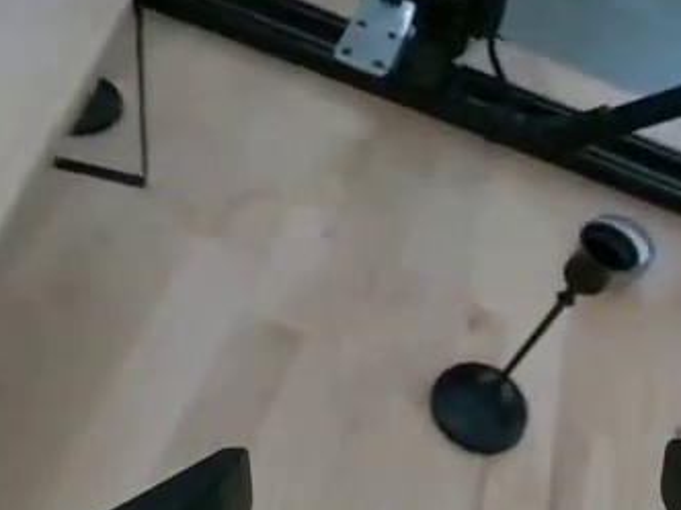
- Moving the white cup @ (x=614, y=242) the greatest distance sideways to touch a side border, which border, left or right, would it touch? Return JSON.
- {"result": "left"}
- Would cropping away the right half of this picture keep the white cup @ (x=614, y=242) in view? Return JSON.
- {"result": "no"}
